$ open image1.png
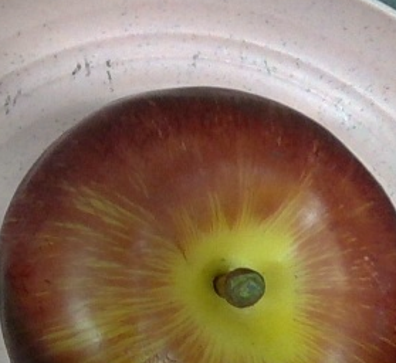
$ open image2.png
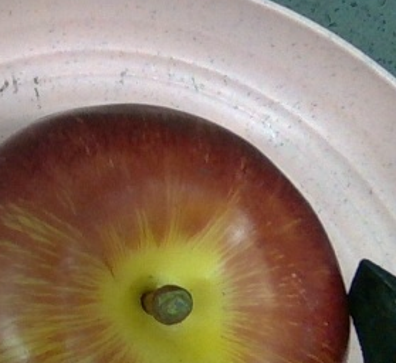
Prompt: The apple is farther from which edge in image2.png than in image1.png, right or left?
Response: right

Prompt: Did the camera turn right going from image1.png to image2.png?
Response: yes

